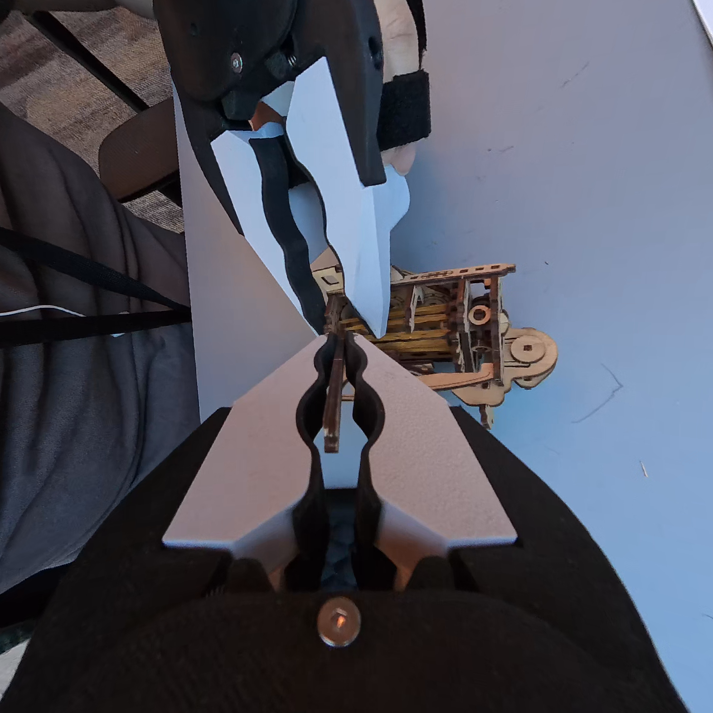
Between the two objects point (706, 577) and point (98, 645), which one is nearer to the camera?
point (98, 645)

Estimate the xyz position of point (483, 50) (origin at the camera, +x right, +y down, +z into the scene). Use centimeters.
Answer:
(7.8, -18.9, 23.6)

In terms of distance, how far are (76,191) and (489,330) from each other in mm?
327

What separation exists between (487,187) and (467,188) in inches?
0.48

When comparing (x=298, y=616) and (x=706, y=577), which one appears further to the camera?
(x=706, y=577)

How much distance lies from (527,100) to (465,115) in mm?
35

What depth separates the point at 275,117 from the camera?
17.0cm

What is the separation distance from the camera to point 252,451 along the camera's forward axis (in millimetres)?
81

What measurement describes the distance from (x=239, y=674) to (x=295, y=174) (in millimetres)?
181

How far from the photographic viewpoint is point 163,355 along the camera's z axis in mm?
295

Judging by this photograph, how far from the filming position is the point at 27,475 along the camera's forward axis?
204 mm

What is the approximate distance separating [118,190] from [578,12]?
50.1cm

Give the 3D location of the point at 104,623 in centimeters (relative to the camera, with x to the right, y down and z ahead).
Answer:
(-3.7, 3.9, 5.1)

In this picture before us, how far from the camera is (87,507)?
249 millimetres

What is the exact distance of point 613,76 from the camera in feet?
0.702

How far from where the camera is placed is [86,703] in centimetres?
4.1

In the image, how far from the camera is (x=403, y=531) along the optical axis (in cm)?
6.7

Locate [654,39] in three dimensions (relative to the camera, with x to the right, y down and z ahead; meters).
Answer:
(0.161, -0.171, 0.210)

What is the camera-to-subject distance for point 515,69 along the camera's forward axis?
230 millimetres

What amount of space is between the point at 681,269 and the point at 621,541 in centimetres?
14.4
